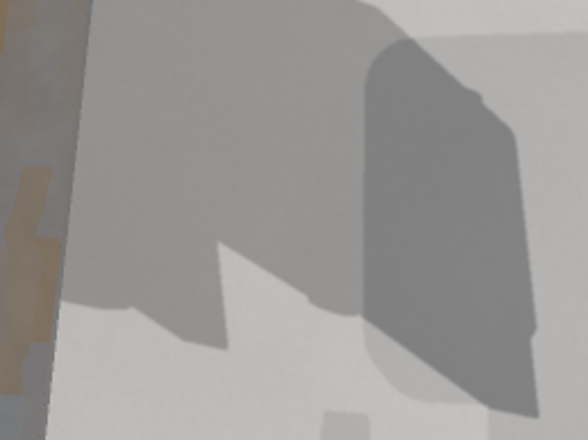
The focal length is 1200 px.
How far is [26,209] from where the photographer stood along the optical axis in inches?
48.27

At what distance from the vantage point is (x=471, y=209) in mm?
137

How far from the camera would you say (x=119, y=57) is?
0.500 feet

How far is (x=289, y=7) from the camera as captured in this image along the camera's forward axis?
0.472ft

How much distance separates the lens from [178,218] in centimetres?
15.0

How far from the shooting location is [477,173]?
13.7cm

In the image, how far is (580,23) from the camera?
0.432 ft
